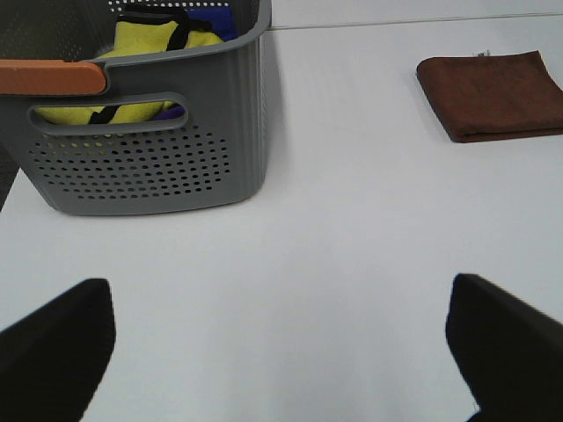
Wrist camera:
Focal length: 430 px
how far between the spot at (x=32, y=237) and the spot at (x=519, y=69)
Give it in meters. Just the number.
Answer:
0.591
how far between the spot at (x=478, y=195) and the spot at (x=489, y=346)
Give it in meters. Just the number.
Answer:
0.376
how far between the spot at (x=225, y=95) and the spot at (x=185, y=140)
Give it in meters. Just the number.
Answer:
0.058
